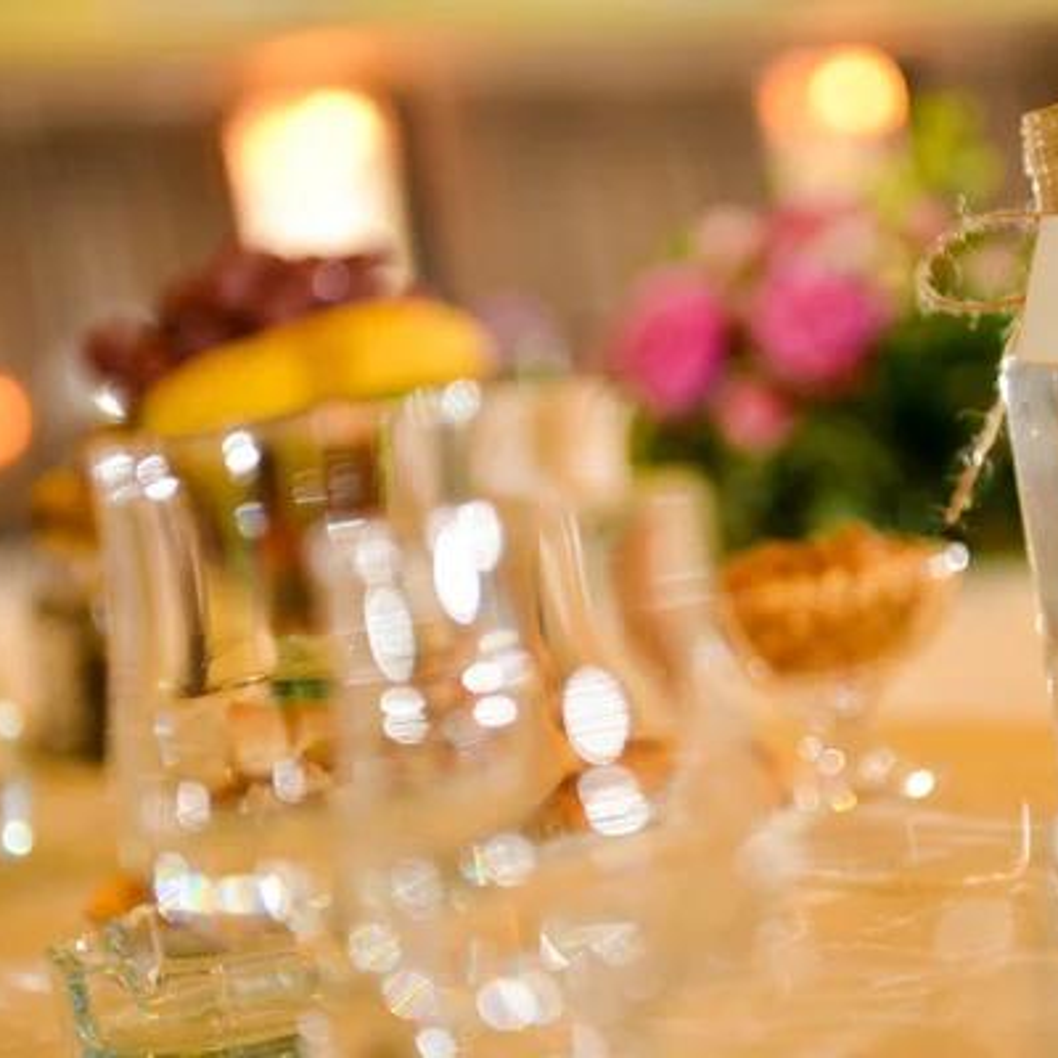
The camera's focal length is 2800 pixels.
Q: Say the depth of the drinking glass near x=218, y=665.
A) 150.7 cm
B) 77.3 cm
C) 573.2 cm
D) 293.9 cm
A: B
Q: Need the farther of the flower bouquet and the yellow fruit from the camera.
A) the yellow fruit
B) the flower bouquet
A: B
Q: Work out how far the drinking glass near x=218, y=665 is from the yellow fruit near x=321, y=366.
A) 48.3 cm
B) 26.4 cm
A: B
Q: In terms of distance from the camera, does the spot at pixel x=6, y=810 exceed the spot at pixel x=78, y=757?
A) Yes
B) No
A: B
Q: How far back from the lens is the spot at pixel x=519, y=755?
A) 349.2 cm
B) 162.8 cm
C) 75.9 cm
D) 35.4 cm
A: C
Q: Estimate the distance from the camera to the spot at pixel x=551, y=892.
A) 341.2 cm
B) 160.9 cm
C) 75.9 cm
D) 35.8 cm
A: C
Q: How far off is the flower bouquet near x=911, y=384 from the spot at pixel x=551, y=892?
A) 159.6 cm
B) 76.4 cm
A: B
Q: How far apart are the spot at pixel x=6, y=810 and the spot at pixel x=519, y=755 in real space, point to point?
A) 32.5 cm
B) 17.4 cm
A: A
